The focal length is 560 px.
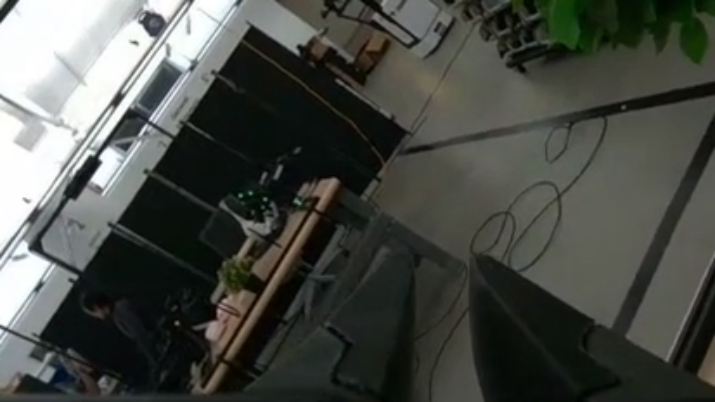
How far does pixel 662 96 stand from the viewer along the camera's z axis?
2.507m

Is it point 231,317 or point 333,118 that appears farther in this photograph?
point 333,118

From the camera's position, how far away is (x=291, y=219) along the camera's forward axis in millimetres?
3108

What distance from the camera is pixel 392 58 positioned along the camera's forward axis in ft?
16.239

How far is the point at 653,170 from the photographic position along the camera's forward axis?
2.269 m

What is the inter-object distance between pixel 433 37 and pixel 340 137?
1.202 m

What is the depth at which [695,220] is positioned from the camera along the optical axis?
75.97 inches

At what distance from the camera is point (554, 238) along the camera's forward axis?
258.0 centimetres

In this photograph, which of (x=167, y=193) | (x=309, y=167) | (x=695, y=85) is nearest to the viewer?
(x=695, y=85)

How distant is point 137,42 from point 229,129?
1098 millimetres

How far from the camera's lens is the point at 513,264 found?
2.721m

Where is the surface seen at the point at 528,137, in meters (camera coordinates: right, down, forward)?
(1.051, -0.387, 3.368)

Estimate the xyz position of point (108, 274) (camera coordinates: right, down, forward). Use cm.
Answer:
(-173.0, 51.0, 400.9)

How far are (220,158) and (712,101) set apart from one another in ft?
10.848

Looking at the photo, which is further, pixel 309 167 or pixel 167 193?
pixel 167 193

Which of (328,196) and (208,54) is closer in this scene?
(328,196)

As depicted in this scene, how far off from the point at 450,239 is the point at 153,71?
9.283 feet

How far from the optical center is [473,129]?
416.6 centimetres

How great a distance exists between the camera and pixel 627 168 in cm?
241.8

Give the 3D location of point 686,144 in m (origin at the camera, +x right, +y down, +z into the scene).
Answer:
(1.345, -0.230, 2.199)

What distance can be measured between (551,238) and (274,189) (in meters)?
1.586

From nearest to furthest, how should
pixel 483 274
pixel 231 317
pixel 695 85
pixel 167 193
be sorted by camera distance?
pixel 483 274 → pixel 695 85 → pixel 231 317 → pixel 167 193

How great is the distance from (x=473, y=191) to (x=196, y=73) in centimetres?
254.9
